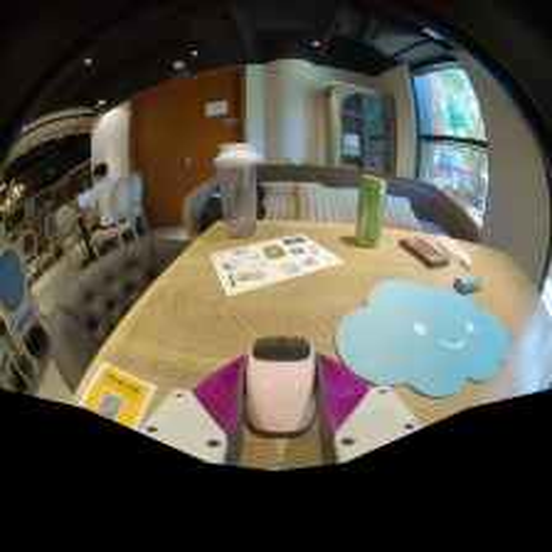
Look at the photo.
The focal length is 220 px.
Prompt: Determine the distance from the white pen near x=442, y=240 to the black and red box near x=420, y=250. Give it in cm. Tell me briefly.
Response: Best guess: 15.8 cm.

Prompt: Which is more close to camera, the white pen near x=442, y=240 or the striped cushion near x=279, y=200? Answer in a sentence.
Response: The white pen is the nearer one.

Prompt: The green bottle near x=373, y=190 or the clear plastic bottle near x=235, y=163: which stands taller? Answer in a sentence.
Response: The clear plastic bottle is taller.

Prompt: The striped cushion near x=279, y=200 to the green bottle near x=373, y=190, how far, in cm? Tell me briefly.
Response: Best guess: 98.3 cm.

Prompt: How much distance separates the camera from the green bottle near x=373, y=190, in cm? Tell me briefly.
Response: Somewhere near 37.6 cm.

